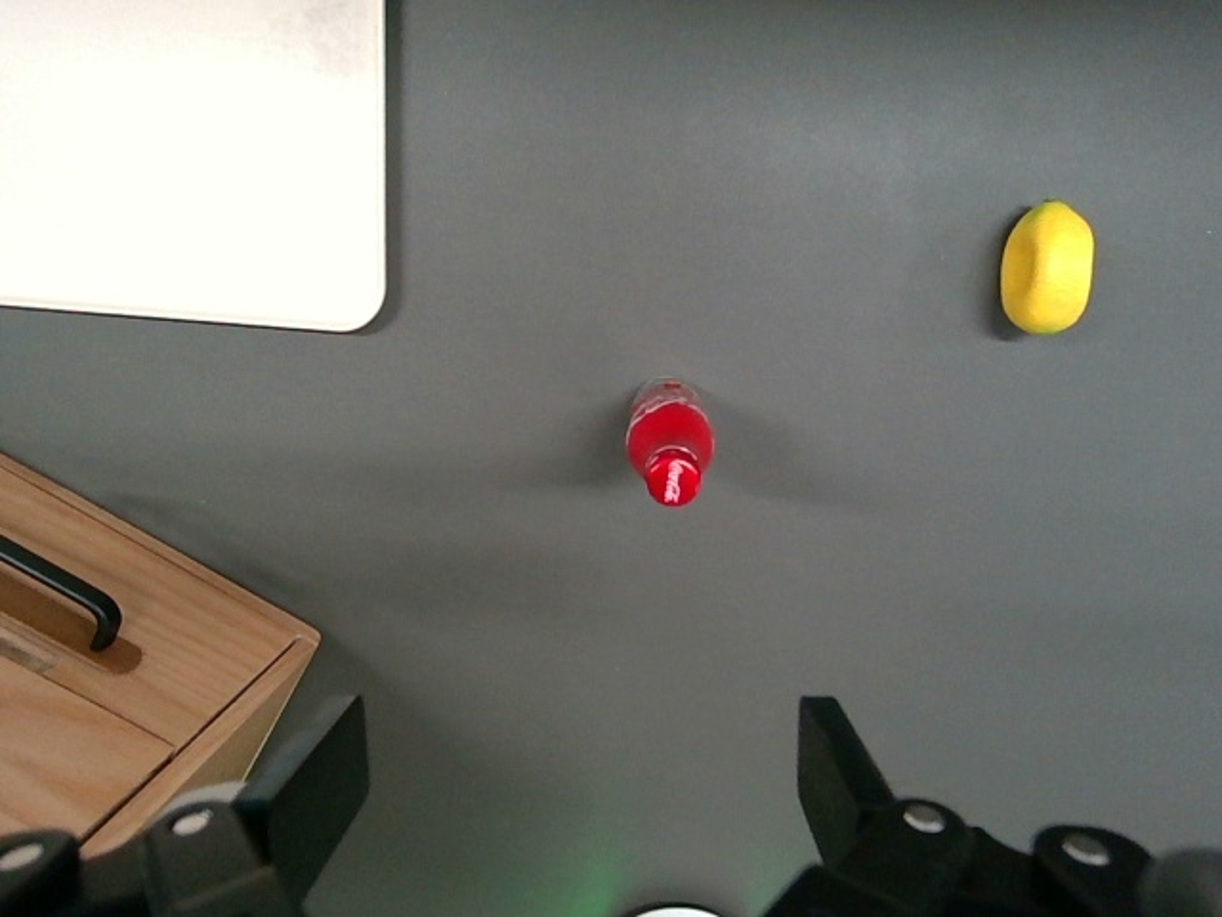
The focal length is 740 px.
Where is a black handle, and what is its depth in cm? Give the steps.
Location: (71, 589)
Edges: (18, 542), (115, 637)
Apparent span = sqrt((115 - 18)^2 + (637 - 542)^2) = 136 px
Real span ≈ 8.5 cm
Distance = focal length * real span / apparent span = 740 * 8.5 / 136 = 46.2 cm
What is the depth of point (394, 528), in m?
0.579
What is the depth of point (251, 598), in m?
0.589
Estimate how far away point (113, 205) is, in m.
0.525
